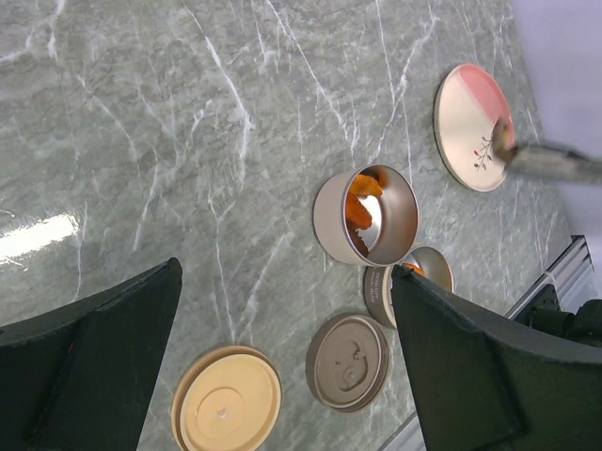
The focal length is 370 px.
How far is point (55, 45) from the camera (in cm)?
30.8
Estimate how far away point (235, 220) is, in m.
0.387
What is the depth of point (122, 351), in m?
0.103
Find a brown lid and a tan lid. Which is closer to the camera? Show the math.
Brown lid: pixel (348, 362), depth ≈ 44.9 cm
Tan lid: pixel (227, 399), depth ≈ 36.2 cm
Compare the depths: 36.2 < 44.9
Answer: tan lid
